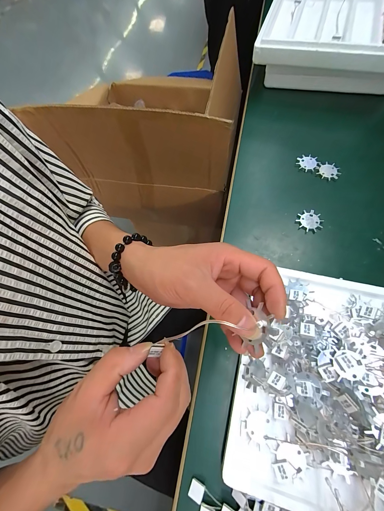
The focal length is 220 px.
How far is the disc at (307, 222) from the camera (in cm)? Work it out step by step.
Endpoints: (295, 220), (323, 220)
Physical size ≈ 4.7 cm
Size in pixels = 323 - 295 = 28 px
Distance = focal length × physical size / size in pixels = 220 × 4.7 / 28 = 36.9 cm
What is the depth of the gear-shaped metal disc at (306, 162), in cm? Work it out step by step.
Endpoints: (295, 162), (319, 162)
Physical size ≈ 4.4 cm
Size in pixels = 319 - 295 = 24 px
Distance = focal length × physical size / size in pixels = 220 × 4.4 / 24 = 40.3 cm
